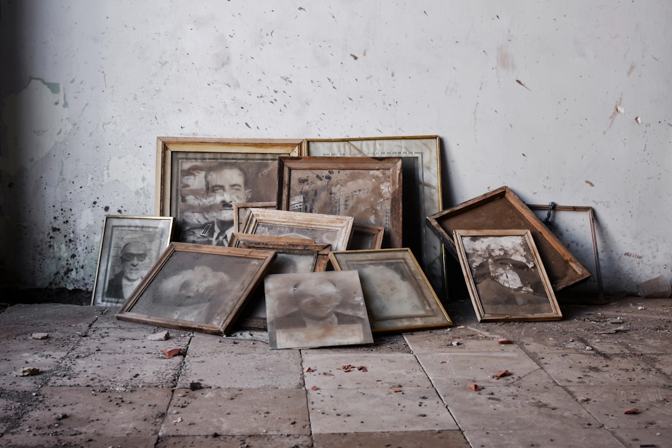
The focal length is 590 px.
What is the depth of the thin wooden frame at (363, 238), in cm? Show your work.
Opposite edges: (350, 237), (383, 237)
Real size ~ 22.1 cm
Apparent size = 383 - 350 = 33 px
Depth = focal length * real size / apparent size = 590 * 22.1 / 33 = 395.1 cm
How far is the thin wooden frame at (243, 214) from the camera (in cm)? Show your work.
Opposite edges: (232, 208), (276, 208)
Real size ~ 29.6 cm
Apparent size = 276 - 232 = 44 px
Depth = focal length * real size / apparent size = 590 * 29.6 / 44 = 396.9 cm
